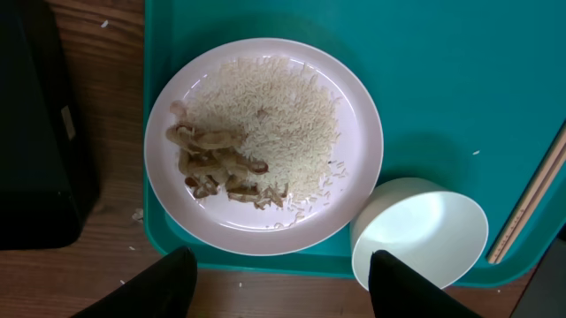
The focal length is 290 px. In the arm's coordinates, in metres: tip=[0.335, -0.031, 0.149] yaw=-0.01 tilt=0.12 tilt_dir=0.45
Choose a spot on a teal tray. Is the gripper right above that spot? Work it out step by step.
Teal tray: pixel (456, 62)
Spot straight below the gripper: (264, 134)
Error right in the image: about 0.154 m
Error up in the image: about 0.054 m
Image right, in the arm's axes = (cos(yaw), sin(yaw)) = (cos(-0.01), sin(-0.01)) = (1.000, -0.010)
Image up, in the arm's axes = (-sin(yaw), cos(yaw)) = (0.010, 1.000)
Move = error right * image right + error up * image up = 0.154 * (1.000, -0.010) + 0.054 * (0.010, 1.000) = (0.155, 0.052) m
New position = tip + move = (0.335, -0.031) + (0.155, 0.052) = (0.490, 0.021) m
Length of the move = sqrt(0.155^2 + 0.052^2) = 0.163 m
Lined up (within 0.02 m)? 0.163 >= 0.02, so no
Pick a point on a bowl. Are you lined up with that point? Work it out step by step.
Bowl: pixel (421, 222)
Spot straight below the gripper: (264, 134)
Error right in the image: about 0.156 m
Error up in the image: about -0.099 m
Image right, in the arm's axes = (cos(yaw), sin(yaw)) = (cos(-0.01), sin(-0.01)) = (1.000, -0.010)
Image up, in the arm's axes = (-sin(yaw), cos(yaw)) = (0.010, 1.000)
Move = error right * image right + error up * image up = 0.156 * (1.000, -0.010) + (-0.099) * (0.010, 1.000) = (0.155, -0.101) m
New position = tip + move = (0.335, -0.031) + (0.155, -0.101) = (0.490, -0.132) m
Length of the move = sqrt(0.155^2 + (-0.101)^2) = 0.185 m
Lined up (within 0.02 m)? 0.185 >= 0.02, so no
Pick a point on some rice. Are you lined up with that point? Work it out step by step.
Rice: pixel (260, 98)
Spot straight below the gripper: (264, 134)
Error right in the image: about -0.003 m
Error up in the image: about 0.027 m
Image right, in the arm's axes = (cos(yaw), sin(yaw)) = (cos(-0.01), sin(-0.01)) = (1.000, -0.010)
Image up, in the arm's axes = (-sin(yaw), cos(yaw)) = (0.010, 1.000)
Move = error right * image right + error up * image up = -0.003 * (1.000, -0.010) + 0.027 * (0.010, 1.000) = (-0.003, 0.027) m
New position = tip + move = (0.335, -0.031) + (-0.003, 0.027) = (0.332, -0.004) m
Length of the move = sqrt((-0.003)^2 + 0.027^2) = 0.027 m
Lined up (within 0.02 m)? 0.027 >= 0.02, so no
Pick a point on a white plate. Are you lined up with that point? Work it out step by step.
White plate: pixel (248, 230)
Spot straight below the gripper: (264, 134)
Error right in the image: about -0.016 m
Error up in the image: about -0.097 m
Image right, in the arm's axes = (cos(yaw), sin(yaw)) = (cos(-0.01), sin(-0.01)) = (1.000, -0.010)
Image up, in the arm's axes = (-sin(yaw), cos(yaw)) = (0.010, 1.000)
Move = error right * image right + error up * image up = -0.016 * (1.000, -0.010) + (-0.097) * (0.010, 1.000) = (-0.017, -0.097) m
New position = tip + move = (0.335, -0.031) + (-0.017, -0.097) = (0.318, -0.128) m
Length of the move = sqrt((-0.017)^2 + (-0.097)^2) = 0.098 m
Lined up (within 0.02 m)? 0.098 >= 0.02, so no
